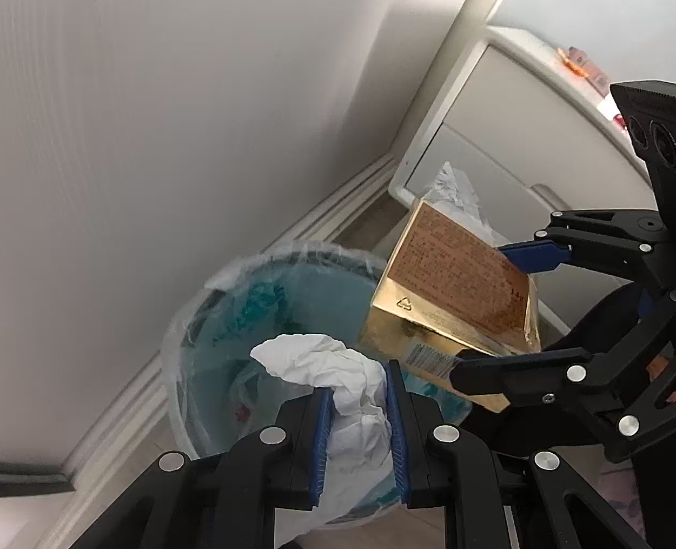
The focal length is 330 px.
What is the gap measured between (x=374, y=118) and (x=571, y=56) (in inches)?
14.38

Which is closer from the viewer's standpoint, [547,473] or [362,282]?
[547,473]

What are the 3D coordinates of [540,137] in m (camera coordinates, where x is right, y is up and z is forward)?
(0.200, 0.142, 0.270)

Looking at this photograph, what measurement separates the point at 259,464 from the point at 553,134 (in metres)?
0.35

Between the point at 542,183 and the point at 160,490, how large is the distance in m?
0.39

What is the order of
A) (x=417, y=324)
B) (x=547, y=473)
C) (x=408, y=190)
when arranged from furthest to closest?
(x=408, y=190) → (x=417, y=324) → (x=547, y=473)

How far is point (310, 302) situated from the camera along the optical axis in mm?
335

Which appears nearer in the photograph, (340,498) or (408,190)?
(340,498)

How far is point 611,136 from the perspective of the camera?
214mm

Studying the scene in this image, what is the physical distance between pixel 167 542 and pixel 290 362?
77 millimetres

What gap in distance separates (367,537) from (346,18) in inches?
30.32

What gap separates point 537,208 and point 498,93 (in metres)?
0.14

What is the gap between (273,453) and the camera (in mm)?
71

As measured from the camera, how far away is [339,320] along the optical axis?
1.129 ft

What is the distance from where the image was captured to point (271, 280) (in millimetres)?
296

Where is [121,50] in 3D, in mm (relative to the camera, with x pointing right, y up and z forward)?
(-139, 143, 141)

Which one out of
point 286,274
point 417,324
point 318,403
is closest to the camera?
point 318,403

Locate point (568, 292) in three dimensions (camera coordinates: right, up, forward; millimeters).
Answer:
(298, -21, 358)

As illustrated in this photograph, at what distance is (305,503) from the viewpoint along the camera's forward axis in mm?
64

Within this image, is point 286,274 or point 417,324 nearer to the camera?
point 417,324

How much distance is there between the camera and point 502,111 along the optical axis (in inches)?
11.04

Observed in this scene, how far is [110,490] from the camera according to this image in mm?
384

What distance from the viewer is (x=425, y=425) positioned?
83mm
